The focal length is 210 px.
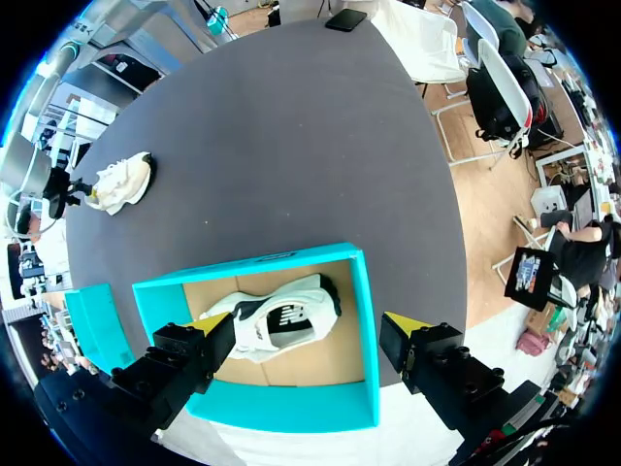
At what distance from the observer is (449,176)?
1.051ft

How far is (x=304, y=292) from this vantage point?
28.4cm

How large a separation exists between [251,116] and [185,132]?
0.585ft

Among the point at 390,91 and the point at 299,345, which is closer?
the point at 299,345

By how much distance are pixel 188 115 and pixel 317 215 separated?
0.414 m

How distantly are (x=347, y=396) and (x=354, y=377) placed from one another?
0.161 ft

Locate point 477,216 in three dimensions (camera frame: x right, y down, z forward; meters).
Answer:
(1.101, -0.143, 0.994)

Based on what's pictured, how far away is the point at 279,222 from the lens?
36.0 cm

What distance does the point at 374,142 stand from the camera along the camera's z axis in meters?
0.336

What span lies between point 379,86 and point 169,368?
0.502m

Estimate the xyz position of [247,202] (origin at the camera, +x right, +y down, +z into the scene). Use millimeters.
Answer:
(-112, -66, 366)

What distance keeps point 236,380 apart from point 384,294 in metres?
0.387

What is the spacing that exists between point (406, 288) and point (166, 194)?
550 millimetres

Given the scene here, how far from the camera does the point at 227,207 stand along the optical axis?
371 mm

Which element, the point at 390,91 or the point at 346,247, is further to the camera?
the point at 390,91

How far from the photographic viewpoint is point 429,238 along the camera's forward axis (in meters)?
0.330

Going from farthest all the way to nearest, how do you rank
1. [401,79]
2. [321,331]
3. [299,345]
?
[401,79] → [299,345] → [321,331]

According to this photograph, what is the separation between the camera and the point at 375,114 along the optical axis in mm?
333

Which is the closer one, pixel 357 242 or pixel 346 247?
pixel 346 247

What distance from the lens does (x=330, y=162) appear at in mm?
347

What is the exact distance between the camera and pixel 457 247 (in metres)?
0.323

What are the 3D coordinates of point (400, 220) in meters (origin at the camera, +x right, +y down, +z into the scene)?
(0.161, -0.030, 0.336)

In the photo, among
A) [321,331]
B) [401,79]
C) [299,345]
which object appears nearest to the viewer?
[321,331]
